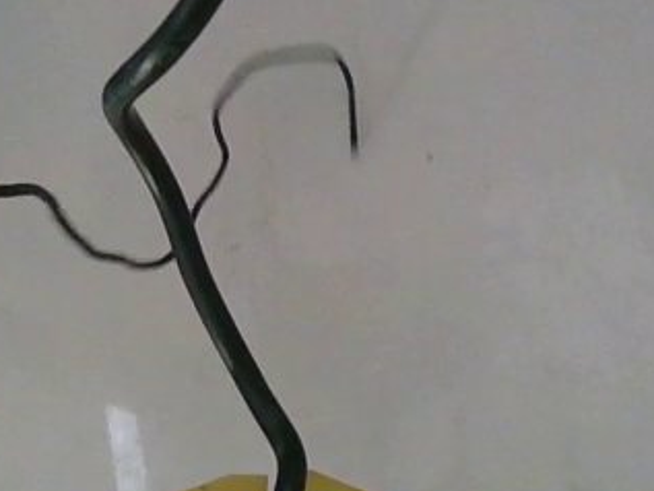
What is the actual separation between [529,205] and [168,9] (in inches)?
4.92

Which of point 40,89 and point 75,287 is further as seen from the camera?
point 40,89

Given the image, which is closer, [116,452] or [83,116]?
[116,452]

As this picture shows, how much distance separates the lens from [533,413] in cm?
17.6

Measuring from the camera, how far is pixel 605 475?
0.169 m

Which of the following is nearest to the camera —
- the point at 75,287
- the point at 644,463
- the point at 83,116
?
the point at 644,463

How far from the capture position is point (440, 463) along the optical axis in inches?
6.93

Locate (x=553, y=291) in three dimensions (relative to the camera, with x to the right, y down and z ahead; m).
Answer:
(0.050, 0.010, 0.186)

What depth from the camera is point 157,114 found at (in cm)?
22.9

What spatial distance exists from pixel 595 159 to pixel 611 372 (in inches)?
2.03

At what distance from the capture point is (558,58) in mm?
210

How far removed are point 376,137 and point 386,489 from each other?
0.088m

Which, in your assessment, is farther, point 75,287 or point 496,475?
point 75,287

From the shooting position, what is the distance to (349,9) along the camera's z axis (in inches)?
9.06

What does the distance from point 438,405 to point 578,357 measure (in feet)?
0.104

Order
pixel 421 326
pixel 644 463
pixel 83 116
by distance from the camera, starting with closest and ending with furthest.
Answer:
pixel 644 463 → pixel 421 326 → pixel 83 116

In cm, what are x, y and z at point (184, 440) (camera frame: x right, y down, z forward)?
(-3.3, 4.5, 18.9)

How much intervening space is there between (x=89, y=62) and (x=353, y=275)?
11.0 centimetres

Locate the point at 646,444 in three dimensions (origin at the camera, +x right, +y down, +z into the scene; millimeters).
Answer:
(64, 40, 170)

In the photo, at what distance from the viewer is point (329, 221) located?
0.670 feet

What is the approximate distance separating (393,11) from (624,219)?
86 millimetres

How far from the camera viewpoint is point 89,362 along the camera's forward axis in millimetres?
201

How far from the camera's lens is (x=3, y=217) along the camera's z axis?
22.5 cm
